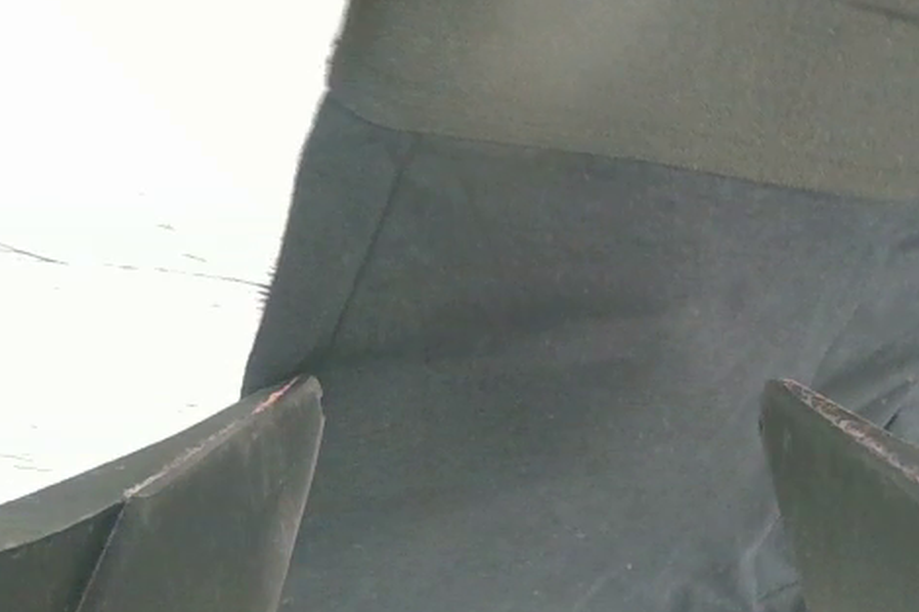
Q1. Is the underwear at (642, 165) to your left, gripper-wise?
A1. no

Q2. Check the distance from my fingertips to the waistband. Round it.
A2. about 0.07 meters

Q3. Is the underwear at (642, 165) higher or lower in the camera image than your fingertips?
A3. higher

